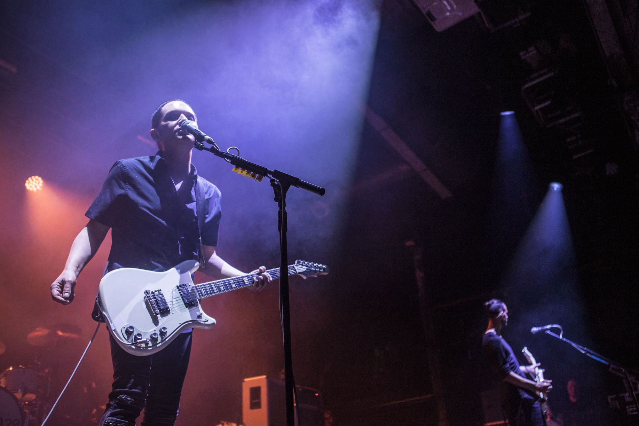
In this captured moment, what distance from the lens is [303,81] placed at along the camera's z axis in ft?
16.9

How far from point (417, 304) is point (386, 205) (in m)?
2.00

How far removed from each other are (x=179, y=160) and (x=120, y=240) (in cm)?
63

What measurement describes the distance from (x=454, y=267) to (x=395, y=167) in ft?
8.26

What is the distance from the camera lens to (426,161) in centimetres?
638

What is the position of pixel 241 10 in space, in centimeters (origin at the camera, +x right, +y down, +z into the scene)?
(-88, -229, 450)

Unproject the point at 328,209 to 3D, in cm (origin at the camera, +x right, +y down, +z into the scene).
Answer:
(16, -6, 726)

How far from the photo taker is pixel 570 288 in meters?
6.97

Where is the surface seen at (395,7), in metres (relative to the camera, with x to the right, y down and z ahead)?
(0.88, -2.38, 4.62)

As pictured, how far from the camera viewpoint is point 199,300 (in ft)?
7.14

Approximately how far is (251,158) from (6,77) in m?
3.24

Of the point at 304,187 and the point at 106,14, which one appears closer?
the point at 304,187

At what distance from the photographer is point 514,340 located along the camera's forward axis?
700 cm

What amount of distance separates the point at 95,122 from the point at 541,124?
6482 mm

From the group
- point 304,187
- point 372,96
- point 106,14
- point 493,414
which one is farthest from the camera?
point 493,414

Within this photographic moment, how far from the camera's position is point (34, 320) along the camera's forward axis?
6094 millimetres

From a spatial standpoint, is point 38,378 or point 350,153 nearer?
point 38,378

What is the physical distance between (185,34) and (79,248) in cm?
341

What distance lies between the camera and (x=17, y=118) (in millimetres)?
5510

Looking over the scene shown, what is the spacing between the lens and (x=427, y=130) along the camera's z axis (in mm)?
5735

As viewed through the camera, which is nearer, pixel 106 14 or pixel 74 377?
pixel 106 14

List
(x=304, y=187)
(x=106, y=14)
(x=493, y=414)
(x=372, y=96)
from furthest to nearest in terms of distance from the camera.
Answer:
(x=493, y=414) → (x=372, y=96) → (x=106, y=14) → (x=304, y=187)

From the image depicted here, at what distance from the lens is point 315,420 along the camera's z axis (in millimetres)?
5095
